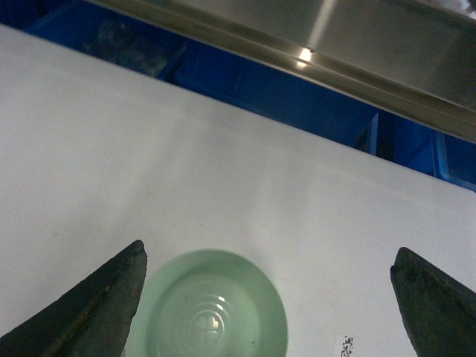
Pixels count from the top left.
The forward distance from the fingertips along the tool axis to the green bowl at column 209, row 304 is 0.095 m.
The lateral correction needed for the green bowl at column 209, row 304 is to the left.
